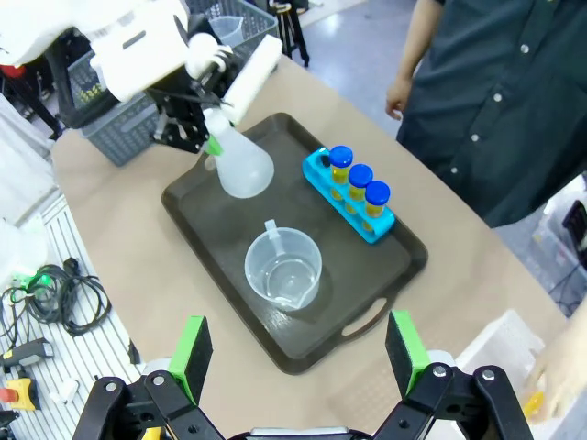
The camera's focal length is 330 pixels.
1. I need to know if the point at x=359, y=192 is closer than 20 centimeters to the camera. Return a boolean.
false
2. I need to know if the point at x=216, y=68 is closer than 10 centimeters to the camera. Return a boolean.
false
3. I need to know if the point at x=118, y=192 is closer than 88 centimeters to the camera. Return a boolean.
true
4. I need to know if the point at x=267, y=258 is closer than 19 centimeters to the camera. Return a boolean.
false
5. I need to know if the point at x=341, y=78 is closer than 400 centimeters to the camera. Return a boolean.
true
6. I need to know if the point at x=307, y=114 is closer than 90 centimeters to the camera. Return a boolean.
true
